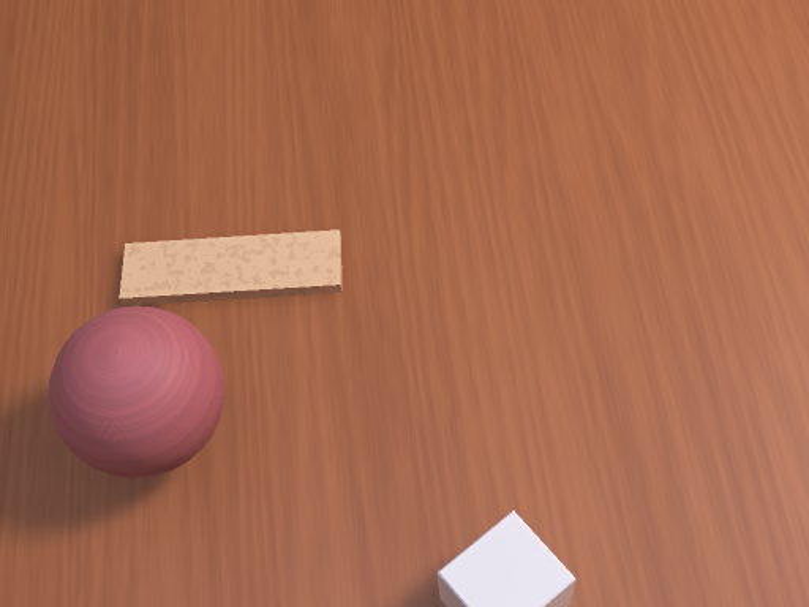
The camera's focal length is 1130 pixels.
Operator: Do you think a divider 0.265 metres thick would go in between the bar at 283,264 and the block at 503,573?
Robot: no
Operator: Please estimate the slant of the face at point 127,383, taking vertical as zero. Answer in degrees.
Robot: about 67 deg
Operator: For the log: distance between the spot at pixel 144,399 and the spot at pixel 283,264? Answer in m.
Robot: about 0.111 metres
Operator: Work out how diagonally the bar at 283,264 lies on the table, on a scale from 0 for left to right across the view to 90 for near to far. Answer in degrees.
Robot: about 2 deg
